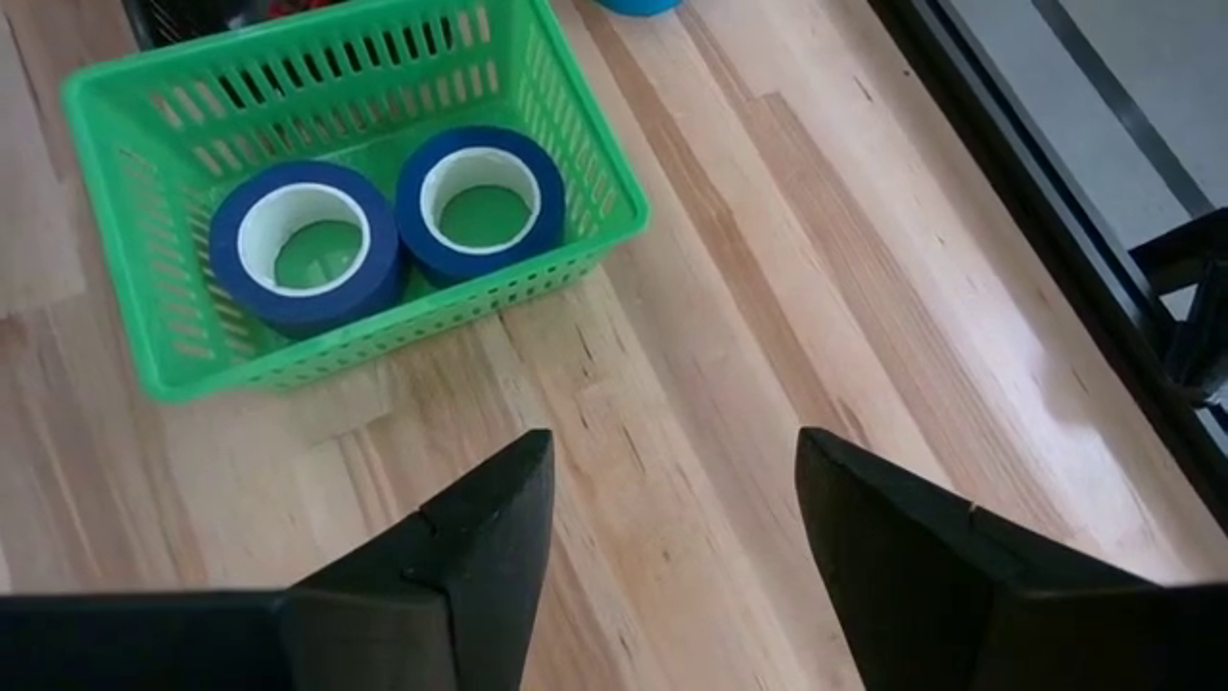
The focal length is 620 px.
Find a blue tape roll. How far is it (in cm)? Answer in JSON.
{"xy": [304, 192], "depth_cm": 21.9}
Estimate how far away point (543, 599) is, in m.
0.215
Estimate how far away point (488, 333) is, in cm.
23.9
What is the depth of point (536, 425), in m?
0.231
